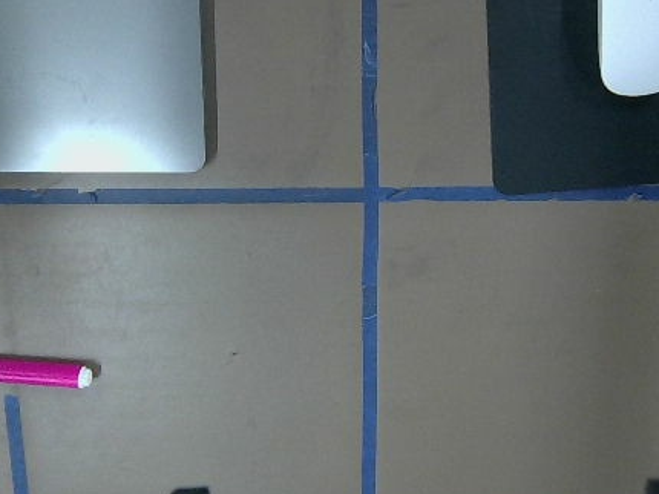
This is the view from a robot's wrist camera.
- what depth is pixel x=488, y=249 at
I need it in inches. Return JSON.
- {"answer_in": 18.8}
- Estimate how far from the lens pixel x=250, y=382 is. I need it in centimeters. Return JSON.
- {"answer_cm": 50.0}
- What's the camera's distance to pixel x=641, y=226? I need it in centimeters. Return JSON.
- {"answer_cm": 47.4}
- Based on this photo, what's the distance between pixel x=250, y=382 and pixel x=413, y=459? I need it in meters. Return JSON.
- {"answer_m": 0.129}
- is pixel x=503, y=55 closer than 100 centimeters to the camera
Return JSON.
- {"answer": true}
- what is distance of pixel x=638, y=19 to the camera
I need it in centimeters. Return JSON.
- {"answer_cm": 41.4}
